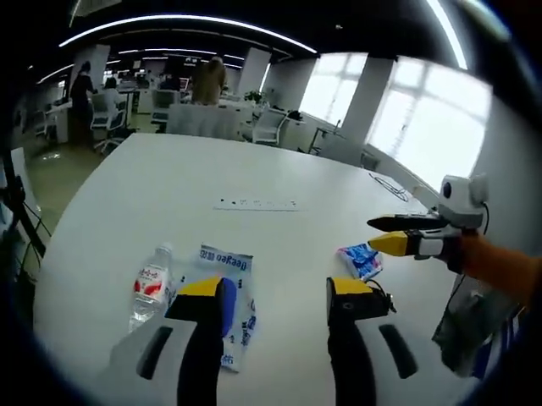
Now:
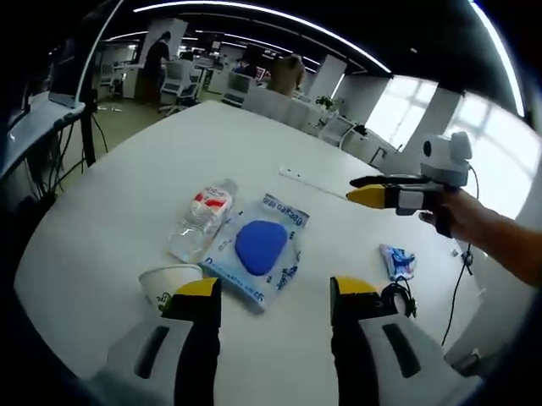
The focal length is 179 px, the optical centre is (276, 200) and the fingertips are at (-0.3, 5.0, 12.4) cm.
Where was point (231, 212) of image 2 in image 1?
[173, 284]
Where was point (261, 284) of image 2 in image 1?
[226, 346]
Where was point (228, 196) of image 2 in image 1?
[162, 274]
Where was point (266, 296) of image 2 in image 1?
[235, 357]
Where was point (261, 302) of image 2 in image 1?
[232, 364]
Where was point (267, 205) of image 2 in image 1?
[206, 259]
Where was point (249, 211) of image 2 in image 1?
[190, 273]
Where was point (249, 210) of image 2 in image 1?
[190, 272]
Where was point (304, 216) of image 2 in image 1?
[247, 259]
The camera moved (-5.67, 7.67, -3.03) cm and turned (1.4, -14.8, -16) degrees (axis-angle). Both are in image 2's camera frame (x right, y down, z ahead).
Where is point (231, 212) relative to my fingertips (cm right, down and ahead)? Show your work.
Match in image 1: (173, 284)
Lens distortion: too large to triangulate
Depth ≈ 29.6 cm
Right of the camera ≈ -7.6 cm
Down from the camera ≈ 2.0 cm
From the fingertips = (right, down, depth) − fingertips = (-7.6, 2.0, 29.6) − (-0.3, 5.0, 12.4) = (-7.3, -3.0, 17.2) cm
If I closed now, would that point be between the fingertips? no
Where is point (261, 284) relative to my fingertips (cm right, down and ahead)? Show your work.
Match in image 1: (226, 346)
Lens distortion: too large to triangulate
Depth ≈ 22.7 cm
Right of the camera ≈ -2.1 cm
Down from the camera ≈ 11.6 cm
From the fingertips = (right, down, depth) − fingertips = (-2.1, 11.6, 22.7) − (-0.3, 5.0, 12.4) = (-1.8, 6.6, 10.3) cm
If I closed now, would that point be between the fingertips? no
